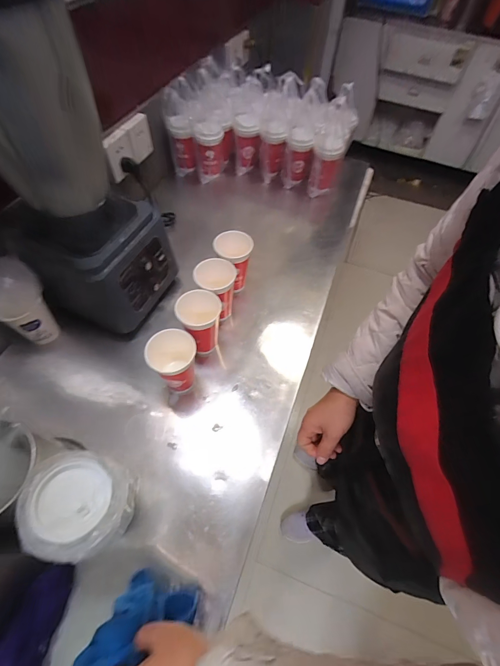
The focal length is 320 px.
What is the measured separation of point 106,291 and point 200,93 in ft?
2.785

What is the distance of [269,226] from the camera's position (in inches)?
46.65

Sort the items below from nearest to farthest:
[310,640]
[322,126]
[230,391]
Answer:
[230,391], [322,126], [310,640]

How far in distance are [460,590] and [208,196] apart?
1.214 metres

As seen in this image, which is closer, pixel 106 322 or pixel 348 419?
pixel 348 419

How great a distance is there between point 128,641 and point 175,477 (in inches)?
9.57

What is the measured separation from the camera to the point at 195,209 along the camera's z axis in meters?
1.198

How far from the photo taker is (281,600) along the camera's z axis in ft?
3.655

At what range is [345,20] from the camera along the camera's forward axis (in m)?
1.908

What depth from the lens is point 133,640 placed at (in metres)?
0.352

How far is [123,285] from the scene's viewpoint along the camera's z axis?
0.609 metres

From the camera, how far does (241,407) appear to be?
2.063 ft

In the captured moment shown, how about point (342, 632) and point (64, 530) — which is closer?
point (64, 530)

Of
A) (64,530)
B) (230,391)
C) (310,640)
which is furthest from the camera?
(310,640)

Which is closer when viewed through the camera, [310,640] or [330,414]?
[330,414]

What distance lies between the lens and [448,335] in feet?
0.705

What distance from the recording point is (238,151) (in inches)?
41.09

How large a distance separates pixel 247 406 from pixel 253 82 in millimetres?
1115

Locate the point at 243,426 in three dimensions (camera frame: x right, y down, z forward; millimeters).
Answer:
(-13, 184, 621)

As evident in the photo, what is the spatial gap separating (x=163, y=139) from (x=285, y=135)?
1.255 feet

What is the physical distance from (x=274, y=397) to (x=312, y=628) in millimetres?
992

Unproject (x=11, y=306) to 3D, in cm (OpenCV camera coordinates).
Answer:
(-43.8, -4.9, 57.9)

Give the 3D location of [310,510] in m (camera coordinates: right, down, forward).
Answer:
(0.224, 0.660, 1.172)
